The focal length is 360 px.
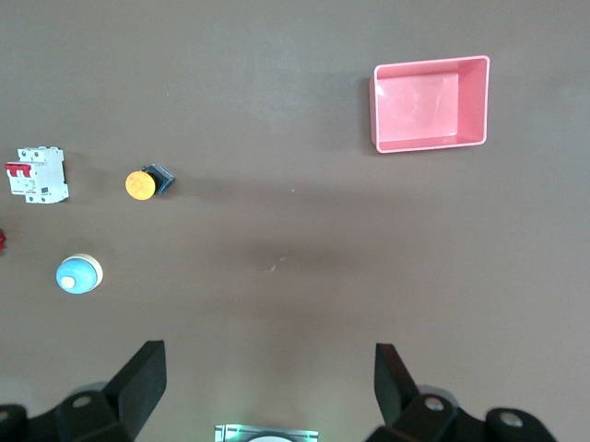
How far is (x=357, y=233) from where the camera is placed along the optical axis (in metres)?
0.57

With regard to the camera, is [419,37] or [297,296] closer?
[419,37]

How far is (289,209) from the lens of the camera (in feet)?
1.84

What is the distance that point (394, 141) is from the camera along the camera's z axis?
0.53m

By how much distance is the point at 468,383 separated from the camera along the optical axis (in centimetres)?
64.9

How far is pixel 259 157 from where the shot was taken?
1.772 ft

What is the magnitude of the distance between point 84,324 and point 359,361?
0.49 m

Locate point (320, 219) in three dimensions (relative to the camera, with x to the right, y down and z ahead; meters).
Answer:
(0.036, -0.004, 0.566)

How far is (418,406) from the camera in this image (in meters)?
0.10

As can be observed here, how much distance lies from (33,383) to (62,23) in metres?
0.61

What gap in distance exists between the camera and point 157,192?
51.8cm

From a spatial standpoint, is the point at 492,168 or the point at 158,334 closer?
the point at 492,168

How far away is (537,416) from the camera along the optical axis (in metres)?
0.67

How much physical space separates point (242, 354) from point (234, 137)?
1.235 feet

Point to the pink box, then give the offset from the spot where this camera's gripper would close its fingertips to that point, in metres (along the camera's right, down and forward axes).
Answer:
(430, 103), offset (0.204, -0.233, 0.353)

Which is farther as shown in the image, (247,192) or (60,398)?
(60,398)

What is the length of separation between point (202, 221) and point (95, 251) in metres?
0.19

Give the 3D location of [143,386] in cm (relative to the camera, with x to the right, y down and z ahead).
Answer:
(-5.5, 5.8, 12.6)
